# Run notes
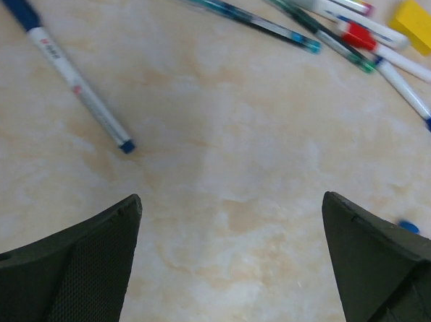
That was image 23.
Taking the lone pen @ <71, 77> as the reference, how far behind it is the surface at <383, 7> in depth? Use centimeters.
5.4 centimeters
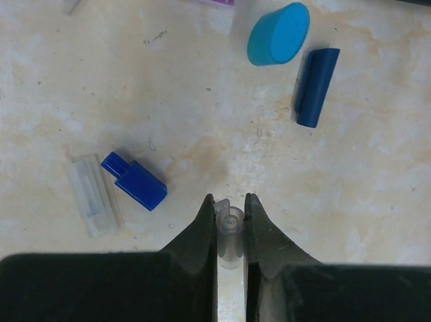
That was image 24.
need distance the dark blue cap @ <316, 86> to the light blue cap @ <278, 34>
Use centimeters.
4.2 centimeters
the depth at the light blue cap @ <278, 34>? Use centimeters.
12.6 centimeters
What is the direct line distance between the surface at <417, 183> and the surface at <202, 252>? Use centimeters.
17.9 centimeters
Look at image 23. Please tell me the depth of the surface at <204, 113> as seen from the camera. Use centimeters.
24.0 centimeters
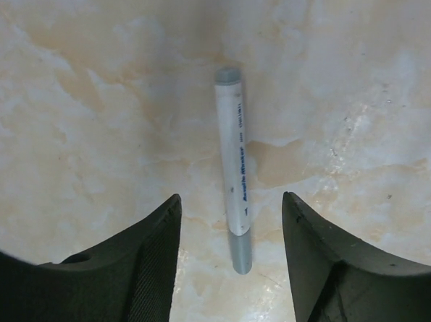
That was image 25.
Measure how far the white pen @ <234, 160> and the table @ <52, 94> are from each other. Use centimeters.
10.2 centimeters
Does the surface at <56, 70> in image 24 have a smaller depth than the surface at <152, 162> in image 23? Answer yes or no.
Yes
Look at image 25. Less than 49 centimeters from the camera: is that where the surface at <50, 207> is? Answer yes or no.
Yes
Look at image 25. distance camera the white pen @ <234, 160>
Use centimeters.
17.5 centimeters
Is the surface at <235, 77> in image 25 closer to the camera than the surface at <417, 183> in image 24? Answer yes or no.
Yes
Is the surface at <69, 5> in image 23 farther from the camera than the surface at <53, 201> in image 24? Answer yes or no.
Yes
